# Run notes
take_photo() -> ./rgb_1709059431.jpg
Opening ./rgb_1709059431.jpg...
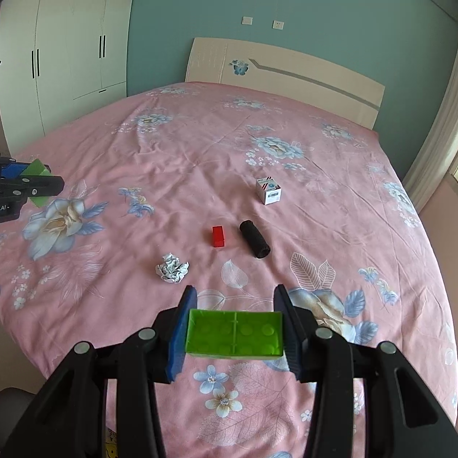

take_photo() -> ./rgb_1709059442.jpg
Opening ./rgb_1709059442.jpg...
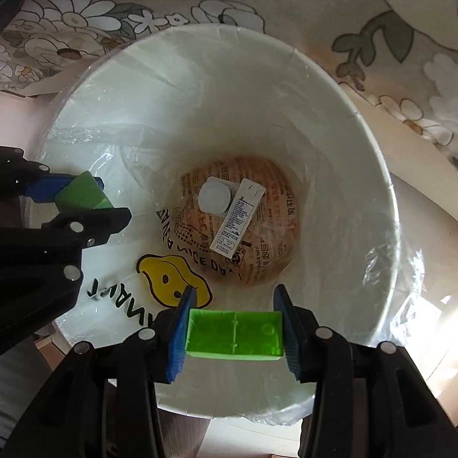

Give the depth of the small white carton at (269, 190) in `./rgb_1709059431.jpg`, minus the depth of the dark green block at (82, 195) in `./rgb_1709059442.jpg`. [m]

0.43

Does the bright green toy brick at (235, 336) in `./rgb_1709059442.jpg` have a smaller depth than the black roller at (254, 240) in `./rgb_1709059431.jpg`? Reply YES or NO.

YES.

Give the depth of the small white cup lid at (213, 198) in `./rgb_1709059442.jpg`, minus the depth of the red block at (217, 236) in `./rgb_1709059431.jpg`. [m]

-0.13

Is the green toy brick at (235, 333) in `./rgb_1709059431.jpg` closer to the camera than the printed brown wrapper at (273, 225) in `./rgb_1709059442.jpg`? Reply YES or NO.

YES.

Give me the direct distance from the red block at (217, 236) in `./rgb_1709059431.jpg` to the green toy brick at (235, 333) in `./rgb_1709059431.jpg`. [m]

0.36

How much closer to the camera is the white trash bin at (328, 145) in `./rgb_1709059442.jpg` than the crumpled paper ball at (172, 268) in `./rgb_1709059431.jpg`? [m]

0.26

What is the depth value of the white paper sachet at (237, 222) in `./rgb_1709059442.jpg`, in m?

0.33

